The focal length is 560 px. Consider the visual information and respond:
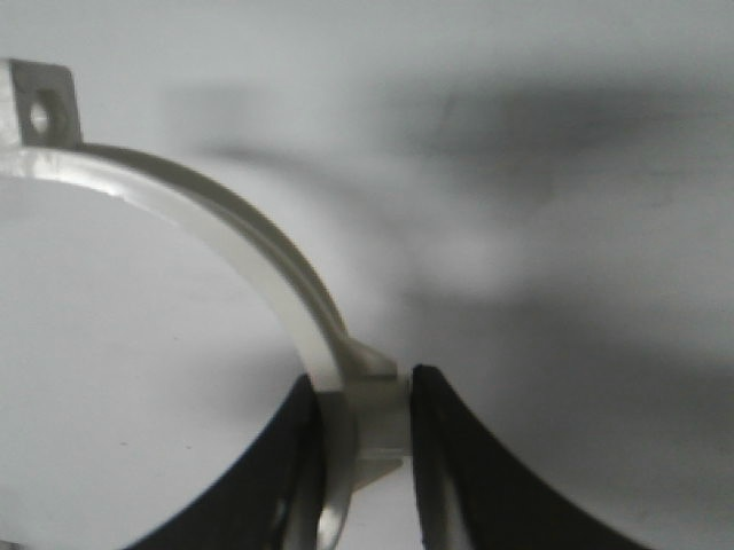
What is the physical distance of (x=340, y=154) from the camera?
0.536ft

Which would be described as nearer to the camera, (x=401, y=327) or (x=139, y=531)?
(x=401, y=327)

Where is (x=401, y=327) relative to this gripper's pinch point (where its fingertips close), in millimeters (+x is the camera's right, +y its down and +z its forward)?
(9, -12, 52)

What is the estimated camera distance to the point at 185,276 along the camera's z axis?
17.5 cm

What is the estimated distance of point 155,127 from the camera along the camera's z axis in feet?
0.553

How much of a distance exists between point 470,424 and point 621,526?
113 mm

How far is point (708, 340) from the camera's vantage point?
16.0 cm

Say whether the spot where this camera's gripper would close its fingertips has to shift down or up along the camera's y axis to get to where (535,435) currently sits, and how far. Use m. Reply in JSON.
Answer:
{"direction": "down", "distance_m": 0.020}

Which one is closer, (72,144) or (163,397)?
(72,144)

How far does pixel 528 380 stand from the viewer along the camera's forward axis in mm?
167

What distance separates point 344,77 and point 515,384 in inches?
4.01

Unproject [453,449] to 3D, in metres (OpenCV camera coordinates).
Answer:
(0.013, 0.027, 0.083)

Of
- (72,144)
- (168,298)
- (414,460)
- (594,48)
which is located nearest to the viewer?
(414,460)

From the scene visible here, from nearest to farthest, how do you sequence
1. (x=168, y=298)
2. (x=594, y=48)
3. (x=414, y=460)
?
(x=414, y=460)
(x=594, y=48)
(x=168, y=298)

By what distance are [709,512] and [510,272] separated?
9.2cm

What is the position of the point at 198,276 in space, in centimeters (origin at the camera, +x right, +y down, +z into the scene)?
(-5.1, 0.5, 17.4)

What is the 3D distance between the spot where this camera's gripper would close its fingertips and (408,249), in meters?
0.061

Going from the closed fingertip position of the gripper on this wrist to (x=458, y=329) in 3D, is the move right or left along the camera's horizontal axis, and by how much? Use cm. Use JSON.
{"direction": "right", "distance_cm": 2.5}

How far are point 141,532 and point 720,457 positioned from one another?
0.182 meters

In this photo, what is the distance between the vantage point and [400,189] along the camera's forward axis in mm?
163

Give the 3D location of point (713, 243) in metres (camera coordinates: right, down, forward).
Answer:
(0.096, -0.005, 0.155)

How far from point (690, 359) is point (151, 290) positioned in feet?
0.525

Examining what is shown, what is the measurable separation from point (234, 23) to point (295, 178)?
0.153 ft

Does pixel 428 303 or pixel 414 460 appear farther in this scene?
pixel 428 303

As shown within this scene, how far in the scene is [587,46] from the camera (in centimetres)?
15.2

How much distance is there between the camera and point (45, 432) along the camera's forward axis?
18.9 centimetres

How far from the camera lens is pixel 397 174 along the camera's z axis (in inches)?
6.39
